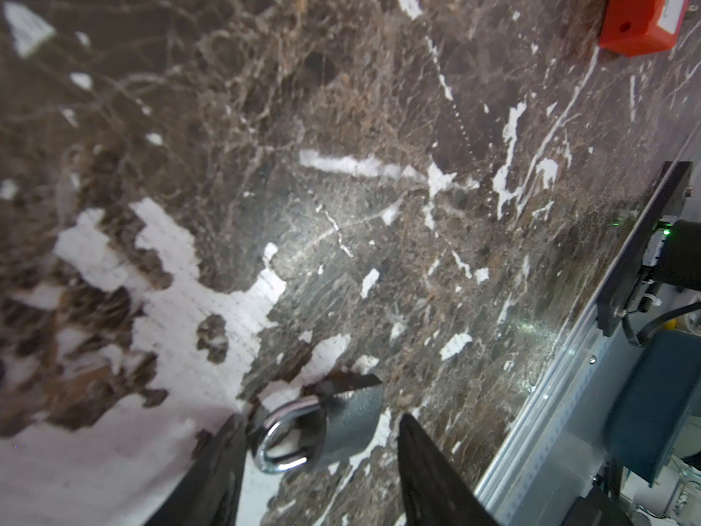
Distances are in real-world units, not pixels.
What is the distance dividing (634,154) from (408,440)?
314 mm

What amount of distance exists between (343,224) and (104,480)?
95 mm

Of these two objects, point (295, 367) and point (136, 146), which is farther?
point (295, 367)

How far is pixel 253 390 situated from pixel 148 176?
6.7 centimetres

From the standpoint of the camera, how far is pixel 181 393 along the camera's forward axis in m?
0.08

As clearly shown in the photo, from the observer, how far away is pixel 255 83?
0.07 meters

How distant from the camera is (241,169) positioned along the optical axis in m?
0.07

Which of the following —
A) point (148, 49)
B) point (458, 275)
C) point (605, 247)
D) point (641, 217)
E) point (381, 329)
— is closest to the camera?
point (148, 49)

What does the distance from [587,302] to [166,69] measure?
0.37 meters

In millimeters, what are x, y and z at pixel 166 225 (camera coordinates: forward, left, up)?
(66, 45, 9)

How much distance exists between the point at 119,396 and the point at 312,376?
59 mm

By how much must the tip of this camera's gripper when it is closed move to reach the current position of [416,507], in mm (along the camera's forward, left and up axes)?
(-11, -29, -11)

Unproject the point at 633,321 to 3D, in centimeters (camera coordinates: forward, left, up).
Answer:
(36.9, -31.4, -6.1)

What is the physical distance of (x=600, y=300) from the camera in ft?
1.05

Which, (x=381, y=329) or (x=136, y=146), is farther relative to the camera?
(x=381, y=329)

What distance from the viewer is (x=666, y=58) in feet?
0.83

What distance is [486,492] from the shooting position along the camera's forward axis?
26.9cm

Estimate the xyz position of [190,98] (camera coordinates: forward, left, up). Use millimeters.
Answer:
(63, 37, 35)

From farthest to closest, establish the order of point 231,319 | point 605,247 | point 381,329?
point 605,247 > point 381,329 > point 231,319

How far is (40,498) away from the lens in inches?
2.49

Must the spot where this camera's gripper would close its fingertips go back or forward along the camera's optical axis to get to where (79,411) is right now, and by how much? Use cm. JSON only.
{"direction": "back", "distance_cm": 2.9}

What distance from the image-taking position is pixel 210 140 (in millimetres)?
68

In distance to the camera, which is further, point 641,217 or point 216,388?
point 641,217

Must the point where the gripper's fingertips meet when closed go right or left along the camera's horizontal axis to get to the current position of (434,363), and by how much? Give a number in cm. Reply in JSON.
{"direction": "right", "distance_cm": 5.4}

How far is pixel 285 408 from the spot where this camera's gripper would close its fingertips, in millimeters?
13

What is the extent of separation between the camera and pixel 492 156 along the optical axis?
14.4 centimetres

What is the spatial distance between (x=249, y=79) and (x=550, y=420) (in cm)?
39.3
